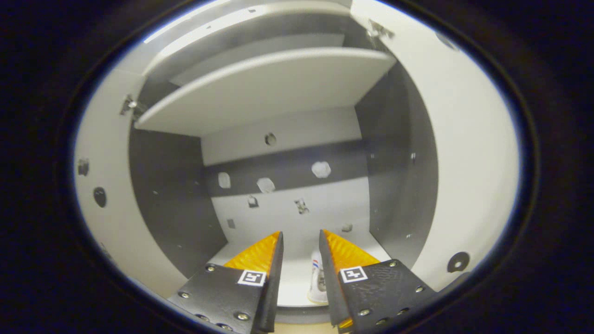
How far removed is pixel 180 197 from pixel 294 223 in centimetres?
34.9

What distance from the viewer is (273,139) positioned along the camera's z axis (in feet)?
1.361

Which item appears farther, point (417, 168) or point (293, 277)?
point (293, 277)

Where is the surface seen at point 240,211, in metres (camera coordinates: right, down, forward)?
(-0.190, 0.154, 0.448)

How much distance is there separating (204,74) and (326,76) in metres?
0.196

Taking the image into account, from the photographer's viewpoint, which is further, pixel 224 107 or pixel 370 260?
pixel 224 107

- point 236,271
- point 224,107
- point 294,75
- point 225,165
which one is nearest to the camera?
point 236,271

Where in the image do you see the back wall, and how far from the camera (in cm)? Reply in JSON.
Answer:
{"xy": [278, 181], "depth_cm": 42.8}

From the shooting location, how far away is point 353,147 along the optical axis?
402 mm

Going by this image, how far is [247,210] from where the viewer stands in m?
0.445

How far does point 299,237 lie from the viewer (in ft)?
1.452

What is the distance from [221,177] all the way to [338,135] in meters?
0.394

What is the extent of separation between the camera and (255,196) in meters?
0.438

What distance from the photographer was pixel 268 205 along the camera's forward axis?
1.438 ft

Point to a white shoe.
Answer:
(317, 281)

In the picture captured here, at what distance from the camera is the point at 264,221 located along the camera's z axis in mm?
445

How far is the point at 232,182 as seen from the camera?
438 mm

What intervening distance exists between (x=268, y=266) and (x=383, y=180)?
1.066 ft

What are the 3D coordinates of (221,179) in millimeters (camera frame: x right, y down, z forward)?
(-248, 32, 439)
